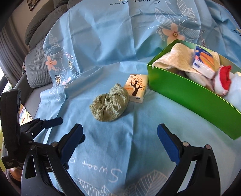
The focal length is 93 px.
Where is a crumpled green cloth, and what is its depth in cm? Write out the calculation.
Pixel: (110, 103)
Opposite edges: (93, 116), (128, 93)
Span in pixels = √((128 − 93)² + (116 − 93)²) = 42 px
Real span ≈ 9.4 cm
Depth = focal length × real span / span in pixels = 93 × 9.4 / 42 = 20.8 cm
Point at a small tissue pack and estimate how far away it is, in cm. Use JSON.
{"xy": [136, 88], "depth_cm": 20.5}
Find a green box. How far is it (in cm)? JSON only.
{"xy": [188, 91], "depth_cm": 13.0}
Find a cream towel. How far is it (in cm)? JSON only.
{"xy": [173, 57], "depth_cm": 13.7}
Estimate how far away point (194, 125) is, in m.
0.130
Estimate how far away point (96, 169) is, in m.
0.138
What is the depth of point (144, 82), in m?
0.210
